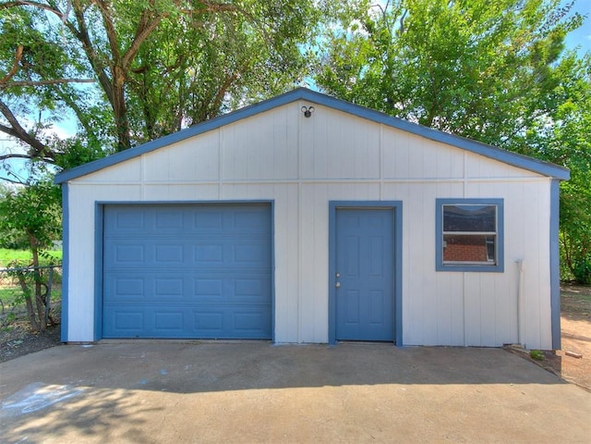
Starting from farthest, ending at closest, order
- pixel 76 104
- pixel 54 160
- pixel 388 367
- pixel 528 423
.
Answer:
pixel 76 104
pixel 54 160
pixel 388 367
pixel 528 423

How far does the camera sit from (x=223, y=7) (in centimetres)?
766

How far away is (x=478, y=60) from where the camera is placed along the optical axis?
361 inches

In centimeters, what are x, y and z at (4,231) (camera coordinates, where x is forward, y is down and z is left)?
(536, 17, 505)

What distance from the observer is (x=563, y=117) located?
852 centimetres

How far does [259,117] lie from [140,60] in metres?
6.93

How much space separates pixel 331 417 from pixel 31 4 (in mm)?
9180

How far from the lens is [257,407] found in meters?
3.16

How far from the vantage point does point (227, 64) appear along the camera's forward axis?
10.0 m

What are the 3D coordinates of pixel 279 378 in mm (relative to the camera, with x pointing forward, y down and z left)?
(3764, 1906, 197)

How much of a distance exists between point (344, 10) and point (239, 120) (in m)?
9.36

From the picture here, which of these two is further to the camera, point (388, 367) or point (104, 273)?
point (104, 273)

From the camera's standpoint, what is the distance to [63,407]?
3.19 meters

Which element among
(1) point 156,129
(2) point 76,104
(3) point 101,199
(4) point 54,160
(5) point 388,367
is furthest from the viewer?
(1) point 156,129

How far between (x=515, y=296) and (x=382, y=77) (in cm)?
876

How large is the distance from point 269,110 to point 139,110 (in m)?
6.60

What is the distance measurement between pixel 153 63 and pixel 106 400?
32.2 ft

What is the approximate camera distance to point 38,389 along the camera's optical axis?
3568 millimetres

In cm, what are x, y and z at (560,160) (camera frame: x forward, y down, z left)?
(832, -165, -715)

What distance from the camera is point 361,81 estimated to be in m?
11.4

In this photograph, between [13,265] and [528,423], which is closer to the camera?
[528,423]

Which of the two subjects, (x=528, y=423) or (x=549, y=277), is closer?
(x=528, y=423)

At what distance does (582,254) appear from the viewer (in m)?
12.7
